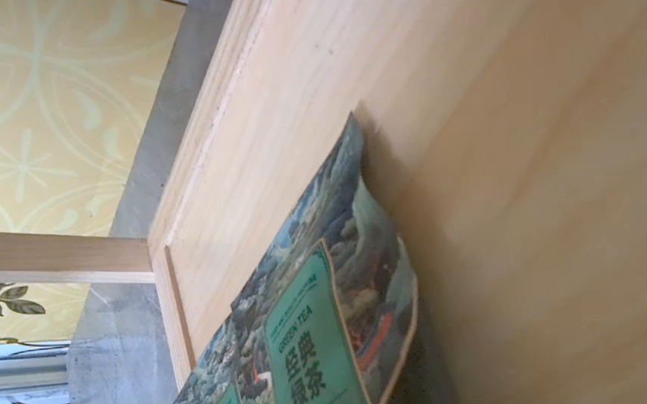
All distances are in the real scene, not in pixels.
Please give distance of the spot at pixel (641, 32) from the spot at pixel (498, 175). 2.7 centimetres
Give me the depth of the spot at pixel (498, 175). 9.5 centimetres
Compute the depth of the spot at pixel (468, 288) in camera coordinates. 9.7 centimetres
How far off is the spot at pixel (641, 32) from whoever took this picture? 7.9 centimetres
